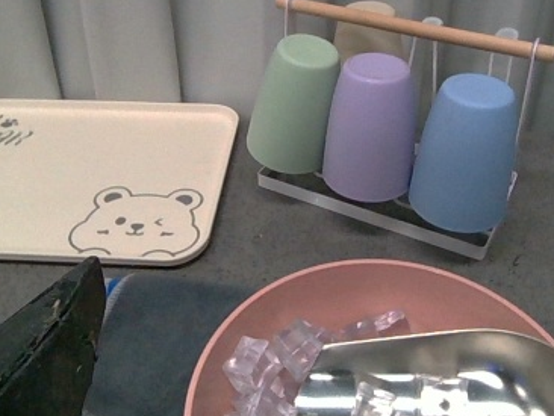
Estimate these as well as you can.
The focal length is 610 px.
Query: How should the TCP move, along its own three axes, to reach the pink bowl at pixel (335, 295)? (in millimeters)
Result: 20 millimeters to the right; 203 millimeters down; 199 millimeters forward
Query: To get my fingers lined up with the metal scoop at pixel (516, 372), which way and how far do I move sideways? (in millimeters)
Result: 105 millimeters to the right
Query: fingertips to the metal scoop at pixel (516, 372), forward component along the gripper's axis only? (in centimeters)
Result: ~12.4 centimeters
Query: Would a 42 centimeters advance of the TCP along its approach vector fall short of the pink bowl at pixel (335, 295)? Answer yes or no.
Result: no
